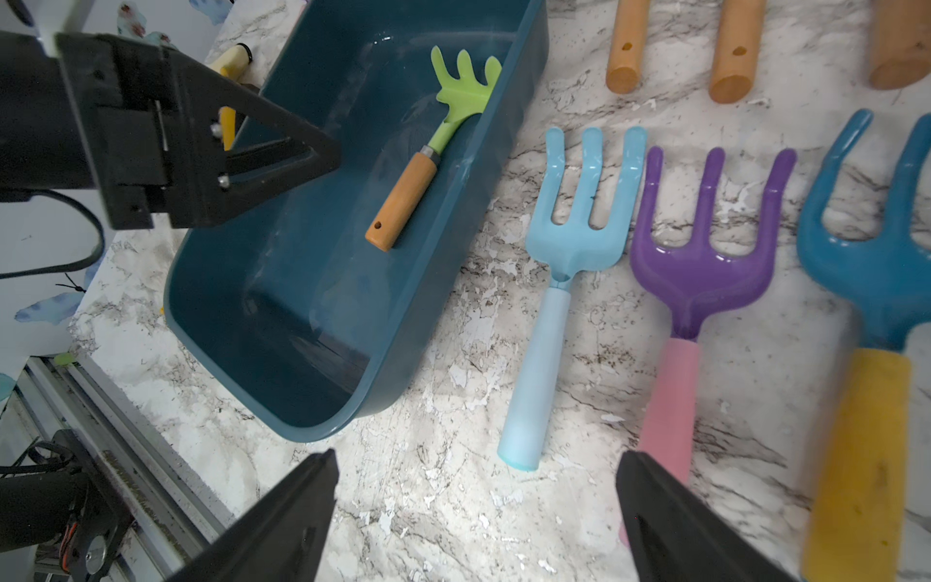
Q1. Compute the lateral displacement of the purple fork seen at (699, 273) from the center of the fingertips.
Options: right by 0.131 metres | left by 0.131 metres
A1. right by 0.131 metres

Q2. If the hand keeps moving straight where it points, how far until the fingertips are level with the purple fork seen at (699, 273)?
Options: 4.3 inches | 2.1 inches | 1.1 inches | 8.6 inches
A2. 4.3 inches

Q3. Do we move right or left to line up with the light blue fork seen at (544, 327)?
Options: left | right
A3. right

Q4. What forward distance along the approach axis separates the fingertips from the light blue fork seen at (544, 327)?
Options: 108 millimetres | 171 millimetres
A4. 108 millimetres

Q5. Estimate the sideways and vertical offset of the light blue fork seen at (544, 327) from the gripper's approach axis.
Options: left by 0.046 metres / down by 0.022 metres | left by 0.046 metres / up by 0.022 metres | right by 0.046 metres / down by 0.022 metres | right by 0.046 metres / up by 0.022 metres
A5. right by 0.046 metres / down by 0.022 metres

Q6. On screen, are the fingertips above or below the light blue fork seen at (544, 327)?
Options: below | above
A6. below

